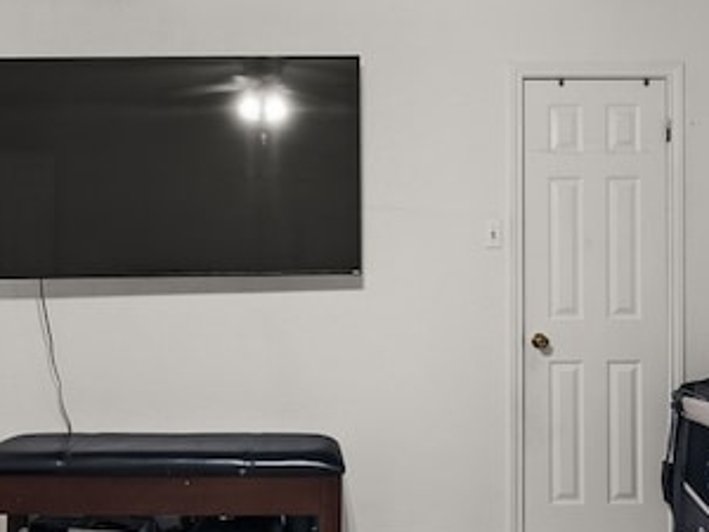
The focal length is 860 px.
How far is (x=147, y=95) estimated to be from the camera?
11.5ft

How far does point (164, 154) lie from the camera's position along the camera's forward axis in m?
3.51

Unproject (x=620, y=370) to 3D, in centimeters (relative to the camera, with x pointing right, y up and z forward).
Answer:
(114, -46, 392)

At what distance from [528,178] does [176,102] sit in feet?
5.09

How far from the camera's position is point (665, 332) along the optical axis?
12.9 ft

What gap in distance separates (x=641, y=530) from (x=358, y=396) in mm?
1375

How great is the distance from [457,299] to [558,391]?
607 millimetres

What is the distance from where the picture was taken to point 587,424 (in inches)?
154

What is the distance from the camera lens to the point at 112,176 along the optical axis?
3484 mm

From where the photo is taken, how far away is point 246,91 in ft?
11.6

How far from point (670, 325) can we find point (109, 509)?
2491 millimetres

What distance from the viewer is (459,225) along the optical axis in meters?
3.81

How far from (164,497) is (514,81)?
228cm

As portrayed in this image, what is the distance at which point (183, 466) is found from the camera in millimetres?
3106

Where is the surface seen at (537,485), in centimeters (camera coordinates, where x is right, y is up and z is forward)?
(78, -96, 386)

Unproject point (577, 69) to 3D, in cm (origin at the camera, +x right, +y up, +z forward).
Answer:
(95, 84, 390)

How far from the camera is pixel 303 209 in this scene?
3592 mm

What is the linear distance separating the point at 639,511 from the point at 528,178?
60.2 inches
